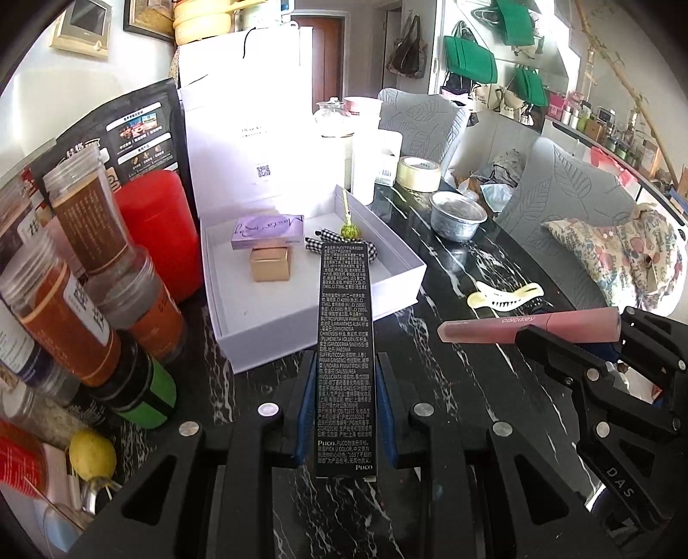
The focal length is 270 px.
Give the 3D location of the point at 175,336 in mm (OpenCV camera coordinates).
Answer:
(-177, 48, 237)

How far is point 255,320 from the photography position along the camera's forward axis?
28.0cm

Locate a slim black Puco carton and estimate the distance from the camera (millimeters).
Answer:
(346, 344), 113 millimeters

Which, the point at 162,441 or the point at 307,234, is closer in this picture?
the point at 162,441

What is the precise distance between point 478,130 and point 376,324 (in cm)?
233.0

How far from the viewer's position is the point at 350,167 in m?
0.448

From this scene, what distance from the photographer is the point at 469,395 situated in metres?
0.228

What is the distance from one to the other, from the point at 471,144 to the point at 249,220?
2307 millimetres

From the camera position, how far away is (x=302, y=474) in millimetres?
178

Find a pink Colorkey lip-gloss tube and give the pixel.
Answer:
(582, 326)

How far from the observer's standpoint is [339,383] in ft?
0.344

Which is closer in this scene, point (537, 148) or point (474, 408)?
point (474, 408)

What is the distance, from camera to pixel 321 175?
38.7 centimetres

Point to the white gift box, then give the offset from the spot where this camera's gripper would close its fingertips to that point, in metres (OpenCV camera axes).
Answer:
(301, 327), offset (-0.038, -0.002, 0.108)

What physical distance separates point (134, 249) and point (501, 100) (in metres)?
2.661

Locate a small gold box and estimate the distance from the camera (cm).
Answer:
(271,265), 29.9 cm

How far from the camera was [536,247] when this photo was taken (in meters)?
0.496

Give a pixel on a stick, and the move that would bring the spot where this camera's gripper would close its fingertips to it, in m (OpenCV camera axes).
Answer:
(351,230), offset (0.012, -0.119, 0.228)

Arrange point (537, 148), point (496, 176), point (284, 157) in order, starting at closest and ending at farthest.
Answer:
point (284, 157) < point (537, 148) < point (496, 176)

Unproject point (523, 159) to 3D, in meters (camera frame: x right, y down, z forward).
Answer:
(1.415, -1.033, 1.525)

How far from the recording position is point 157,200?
0.681ft

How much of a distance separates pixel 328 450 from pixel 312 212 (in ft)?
1.236
